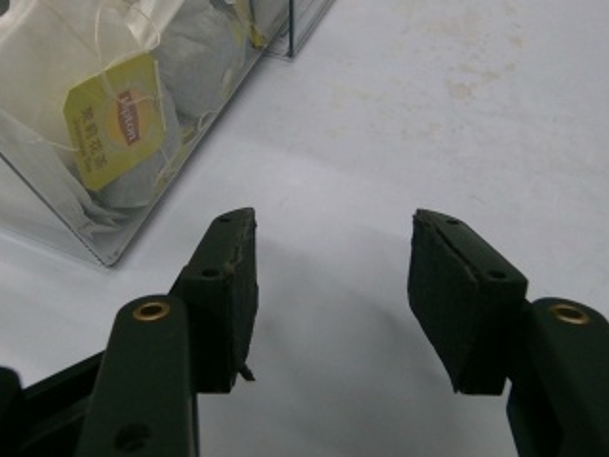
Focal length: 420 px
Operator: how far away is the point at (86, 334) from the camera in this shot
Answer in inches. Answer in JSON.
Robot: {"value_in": 4.5}
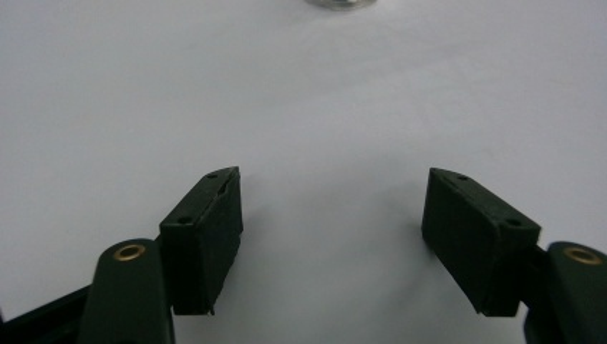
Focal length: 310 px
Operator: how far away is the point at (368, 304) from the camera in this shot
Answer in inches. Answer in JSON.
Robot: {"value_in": 3.9}
